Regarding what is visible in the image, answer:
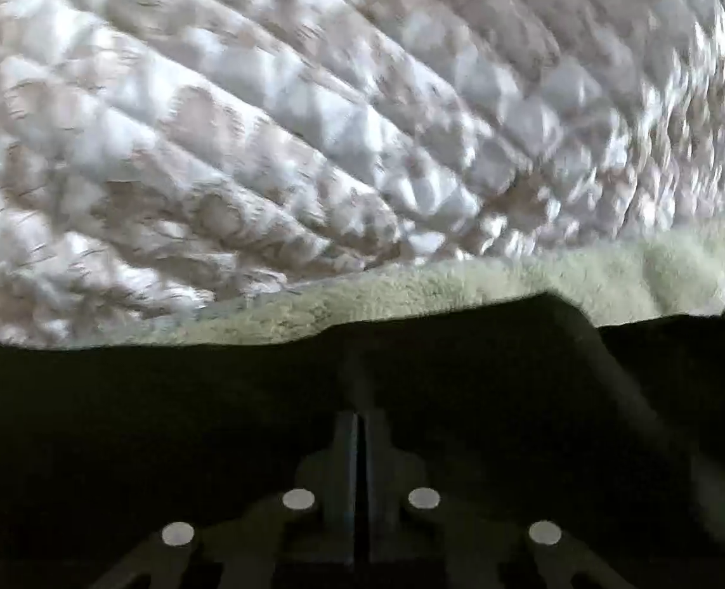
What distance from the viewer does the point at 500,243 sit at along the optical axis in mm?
234

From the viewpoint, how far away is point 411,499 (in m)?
0.074

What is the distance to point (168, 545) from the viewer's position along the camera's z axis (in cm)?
5.8

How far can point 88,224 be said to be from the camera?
15.1 cm

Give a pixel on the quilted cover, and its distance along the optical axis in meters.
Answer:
[301,104], 0.160 meters

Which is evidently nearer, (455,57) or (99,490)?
(99,490)

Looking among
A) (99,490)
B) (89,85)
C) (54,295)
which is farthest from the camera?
(54,295)

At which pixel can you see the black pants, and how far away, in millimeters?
(187, 428), 119 millimeters

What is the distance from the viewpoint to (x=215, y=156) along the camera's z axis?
0.157 meters

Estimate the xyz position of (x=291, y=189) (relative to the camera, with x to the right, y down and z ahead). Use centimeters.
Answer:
(-3.3, -5.0, 17.6)

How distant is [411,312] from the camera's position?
16.0cm

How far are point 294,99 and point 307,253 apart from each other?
3.01 inches

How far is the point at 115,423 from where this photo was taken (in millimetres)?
119

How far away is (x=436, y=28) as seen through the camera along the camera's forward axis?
0.512 ft

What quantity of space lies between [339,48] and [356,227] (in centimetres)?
9.0

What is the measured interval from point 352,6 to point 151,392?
0.613 ft

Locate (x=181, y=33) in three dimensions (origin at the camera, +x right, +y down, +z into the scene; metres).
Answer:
(-0.077, -0.114, 0.128)

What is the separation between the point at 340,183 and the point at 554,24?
0.492ft

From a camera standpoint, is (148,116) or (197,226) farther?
(197,226)
